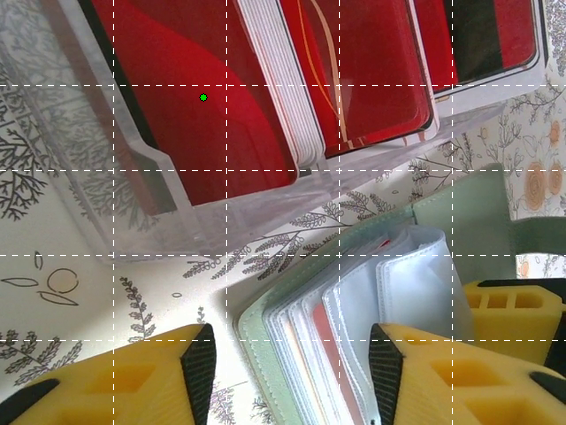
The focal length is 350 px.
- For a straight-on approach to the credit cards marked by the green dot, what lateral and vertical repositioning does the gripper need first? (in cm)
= left 1.9, up 6.2
